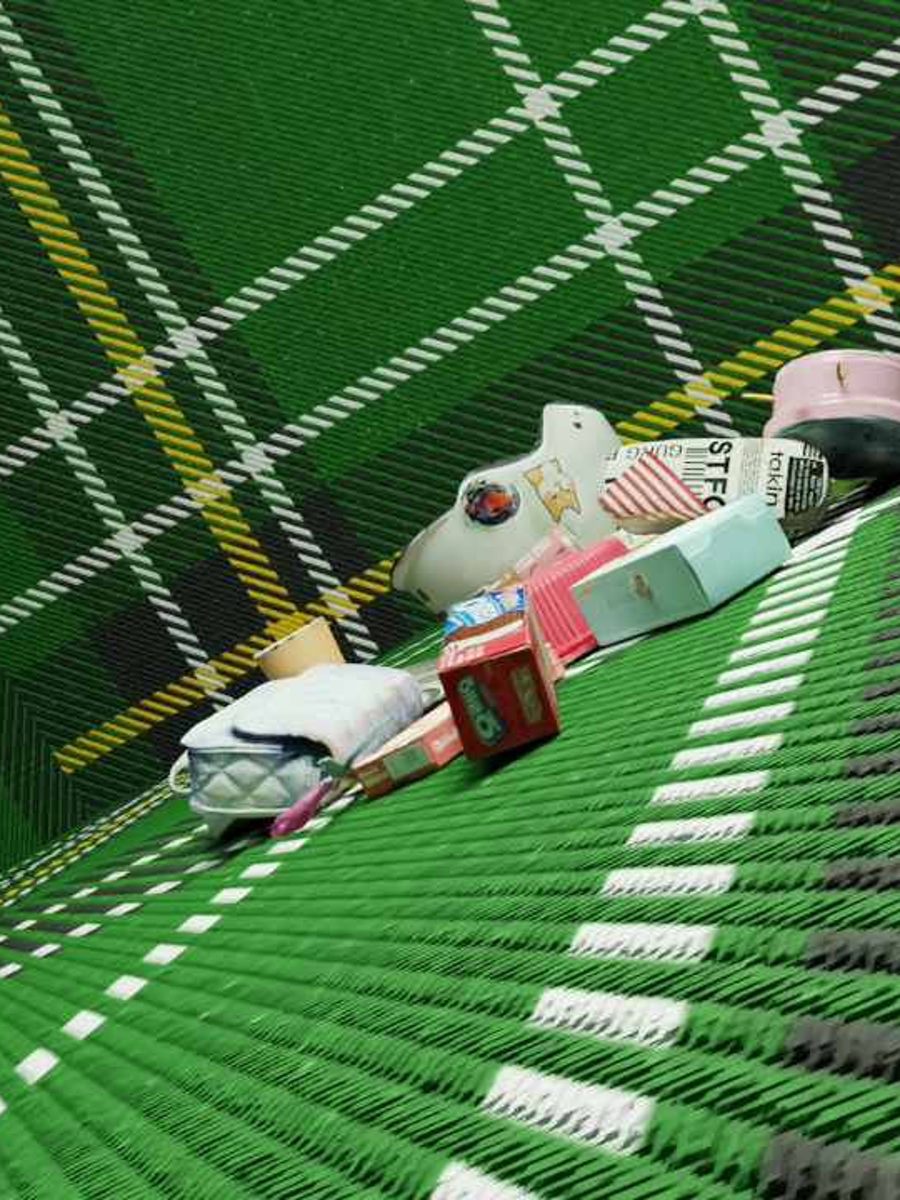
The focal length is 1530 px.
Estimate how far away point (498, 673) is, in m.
0.883
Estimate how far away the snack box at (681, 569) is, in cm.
102.9
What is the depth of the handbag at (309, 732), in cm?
118.4
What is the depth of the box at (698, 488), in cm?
108.8
